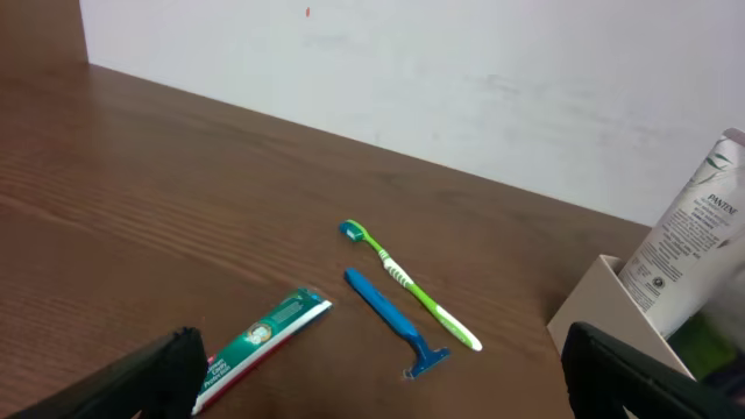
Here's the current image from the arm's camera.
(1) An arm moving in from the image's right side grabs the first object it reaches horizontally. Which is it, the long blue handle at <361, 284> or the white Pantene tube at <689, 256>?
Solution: the white Pantene tube
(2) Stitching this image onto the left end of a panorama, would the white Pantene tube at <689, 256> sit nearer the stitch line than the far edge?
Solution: yes
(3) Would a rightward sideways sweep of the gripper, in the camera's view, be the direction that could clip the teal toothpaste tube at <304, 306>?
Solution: no
